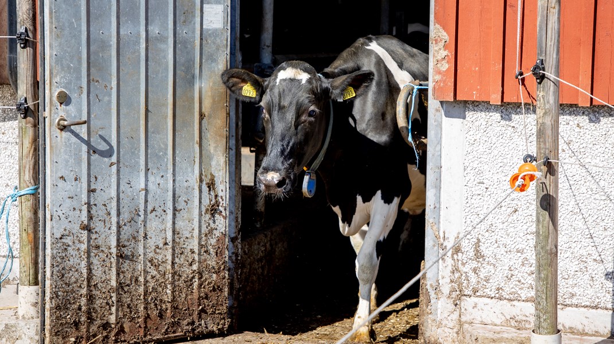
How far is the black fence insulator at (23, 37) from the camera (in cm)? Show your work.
Opposite edges: (21, 27), (27, 47)
Real size ≈ 14.6 cm
Size in pixels = √((27 − 21)² + (47 − 27)²) = 21 px
Focal length ≈ 1310 px
Distance = focal length × real size ÷ size in pixels = 1310 × 14.6 ÷ 21 = 910.8 cm
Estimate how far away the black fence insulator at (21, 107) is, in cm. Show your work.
Opposite edges: (22, 96), (22, 118)
Real size ≈ 15.9 cm
Size in pixels = 118 − 96 = 22 px
Distance = focal length × real size ÷ size in pixels = 1310 × 15.9 ÷ 22 = 946.8 cm
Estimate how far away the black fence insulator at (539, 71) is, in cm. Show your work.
Opposite edges: (538, 58), (539, 84)
Real size ≈ 13.3 cm
Size in pixels = √((539 − 538)² + (84 − 58)²) = 26 px
Distance = focal length × real size ÷ size in pixels = 1310 × 13.3 ÷ 26 = 670.1 cm
